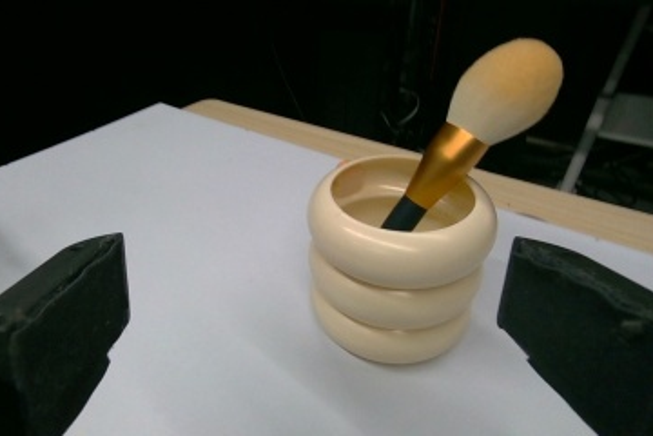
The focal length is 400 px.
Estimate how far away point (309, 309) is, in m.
0.281
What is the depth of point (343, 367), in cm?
24.2
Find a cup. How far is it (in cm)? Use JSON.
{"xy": [394, 278], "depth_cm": 19.3}
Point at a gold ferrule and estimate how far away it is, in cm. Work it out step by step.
Location: (454, 151)
Edge pixels: (415, 203), (467, 133)
Apparent span = sqrt((467 - 415)^2 + (203 - 133)^2) = 87 px
Real span: about 4.5 cm
Depth = focal length * real span / apparent span = 400 * 4.5 / 87 = 20.7 cm
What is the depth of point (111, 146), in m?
0.534
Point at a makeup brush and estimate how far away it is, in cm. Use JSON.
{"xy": [505, 95], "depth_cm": 18.9}
